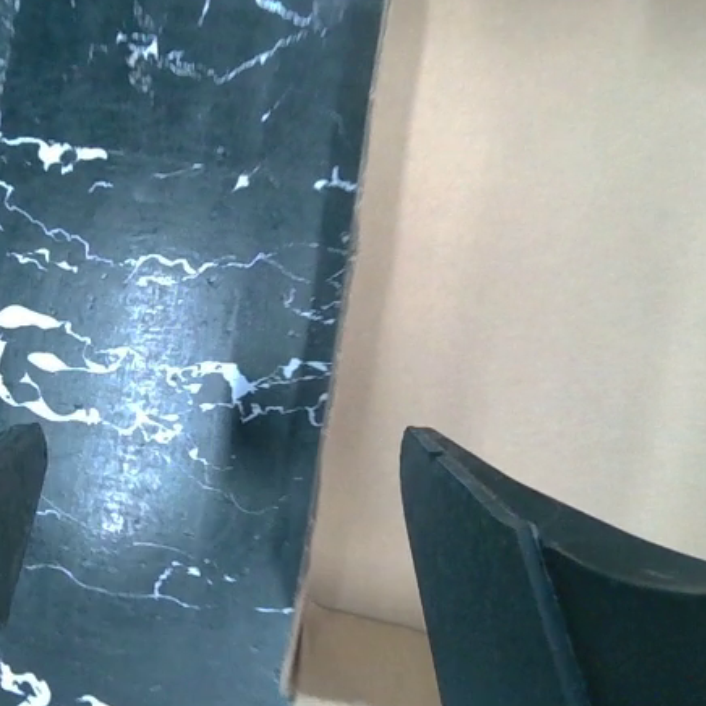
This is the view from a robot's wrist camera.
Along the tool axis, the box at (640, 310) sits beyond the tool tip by 8.8 centimetres.
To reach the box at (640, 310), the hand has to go right.
